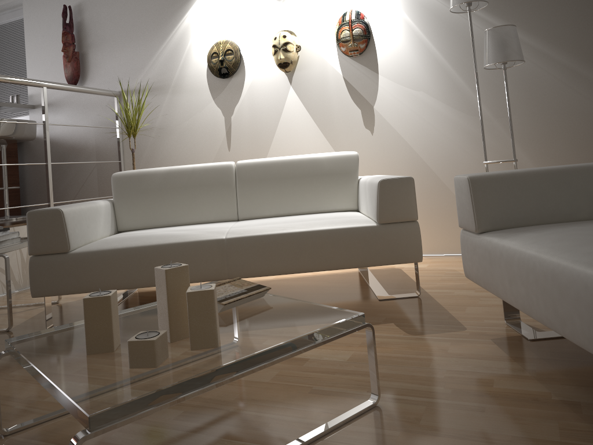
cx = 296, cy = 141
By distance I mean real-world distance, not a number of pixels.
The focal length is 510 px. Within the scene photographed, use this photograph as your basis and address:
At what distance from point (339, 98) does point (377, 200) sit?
150 centimetres

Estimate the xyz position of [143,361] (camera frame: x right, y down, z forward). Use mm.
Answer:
(-334, 479, 1104)

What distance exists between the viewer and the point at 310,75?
12.4ft

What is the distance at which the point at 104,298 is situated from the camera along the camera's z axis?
124 cm

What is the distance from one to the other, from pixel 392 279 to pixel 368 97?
52.3 inches

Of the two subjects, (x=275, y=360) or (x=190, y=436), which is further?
(x=190, y=436)

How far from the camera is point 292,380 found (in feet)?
5.17

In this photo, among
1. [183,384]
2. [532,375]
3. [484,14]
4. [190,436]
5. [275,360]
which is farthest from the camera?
[484,14]

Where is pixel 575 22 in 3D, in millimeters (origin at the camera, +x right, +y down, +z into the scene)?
(1689, -720, 3071)

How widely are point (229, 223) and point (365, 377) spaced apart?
1338 millimetres

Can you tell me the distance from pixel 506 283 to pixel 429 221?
6.26ft

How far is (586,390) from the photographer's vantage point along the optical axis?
4.41 feet

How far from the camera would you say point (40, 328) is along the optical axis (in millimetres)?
2458

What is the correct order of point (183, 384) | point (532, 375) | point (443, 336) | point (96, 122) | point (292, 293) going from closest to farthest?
point (183, 384) → point (532, 375) → point (443, 336) → point (292, 293) → point (96, 122)

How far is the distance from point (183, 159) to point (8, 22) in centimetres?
278

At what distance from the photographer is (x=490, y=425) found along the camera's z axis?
1.22 metres

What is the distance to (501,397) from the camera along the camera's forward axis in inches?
53.2

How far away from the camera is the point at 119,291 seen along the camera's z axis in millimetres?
3147

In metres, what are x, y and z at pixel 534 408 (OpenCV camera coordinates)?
(0.60, 0.67, 1.28)

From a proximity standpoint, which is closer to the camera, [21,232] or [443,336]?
[443,336]

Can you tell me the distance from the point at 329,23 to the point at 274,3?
0.50 m

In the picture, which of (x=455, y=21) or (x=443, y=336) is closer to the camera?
(x=443, y=336)

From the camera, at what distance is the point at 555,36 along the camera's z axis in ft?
10.2
